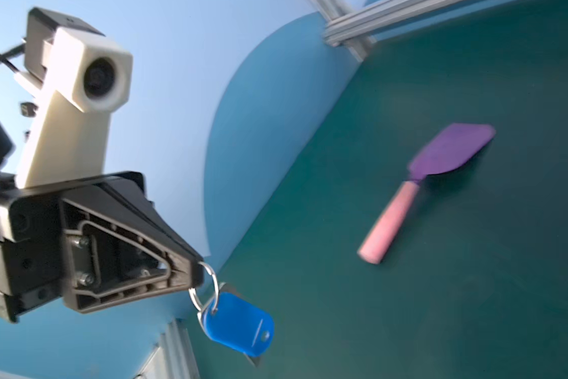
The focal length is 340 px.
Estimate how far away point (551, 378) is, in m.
0.25
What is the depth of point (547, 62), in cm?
38.0
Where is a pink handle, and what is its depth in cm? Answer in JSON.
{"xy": [379, 239], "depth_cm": 41.0}
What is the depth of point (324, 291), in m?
0.47
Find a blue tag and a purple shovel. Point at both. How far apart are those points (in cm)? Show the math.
Blue tag: pixel (238, 327), depth ≈ 15.8 cm
Purple shovel: pixel (456, 144), depth ≈ 40.5 cm
Gap in the image plane ≈ 29.3 cm
Depth gap = 40.5 − 15.8 = 24.7 cm
Straight-line distance = √(gap in the image plane² + depth gap²) = √(29.3² + 24.7²) = 38.3 cm
